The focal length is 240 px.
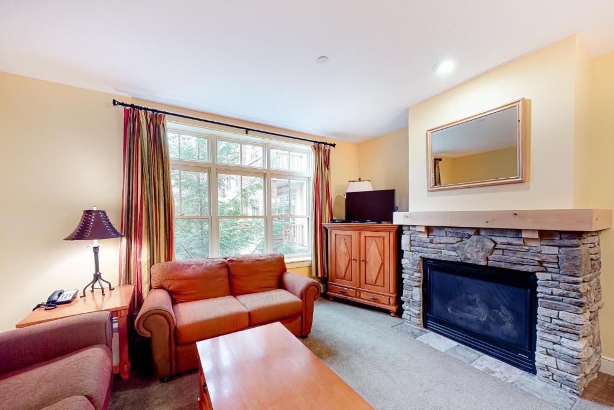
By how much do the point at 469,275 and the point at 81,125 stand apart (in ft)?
13.7

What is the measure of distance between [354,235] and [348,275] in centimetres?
58

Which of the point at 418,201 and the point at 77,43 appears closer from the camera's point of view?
the point at 77,43

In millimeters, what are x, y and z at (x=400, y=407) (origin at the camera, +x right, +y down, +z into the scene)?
(629, 1368, 1641)

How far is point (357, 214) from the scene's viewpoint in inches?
146

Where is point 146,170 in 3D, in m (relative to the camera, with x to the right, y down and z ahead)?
(-1.73, -0.37, 2.62)

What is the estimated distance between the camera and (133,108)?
2.58 meters

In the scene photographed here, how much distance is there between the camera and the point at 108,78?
231 cm

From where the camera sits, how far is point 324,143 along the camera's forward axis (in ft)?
13.1

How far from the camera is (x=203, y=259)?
282cm

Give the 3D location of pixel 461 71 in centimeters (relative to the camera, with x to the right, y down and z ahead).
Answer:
(143, -123, 224)

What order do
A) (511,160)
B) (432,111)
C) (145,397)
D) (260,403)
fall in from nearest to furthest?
(260,403) → (145,397) → (511,160) → (432,111)

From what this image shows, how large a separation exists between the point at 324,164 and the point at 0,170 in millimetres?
3517

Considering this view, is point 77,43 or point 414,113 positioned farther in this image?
point 414,113

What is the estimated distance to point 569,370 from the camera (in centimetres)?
175

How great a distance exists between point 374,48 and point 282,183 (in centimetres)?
228

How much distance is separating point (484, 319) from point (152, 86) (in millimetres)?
4013

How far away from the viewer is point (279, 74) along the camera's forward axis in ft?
7.56

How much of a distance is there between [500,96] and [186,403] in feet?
11.6

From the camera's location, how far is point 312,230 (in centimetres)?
386

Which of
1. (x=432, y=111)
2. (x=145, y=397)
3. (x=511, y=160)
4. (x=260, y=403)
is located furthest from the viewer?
(x=432, y=111)

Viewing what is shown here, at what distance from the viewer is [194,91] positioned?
2.62 meters

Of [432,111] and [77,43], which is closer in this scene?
[77,43]
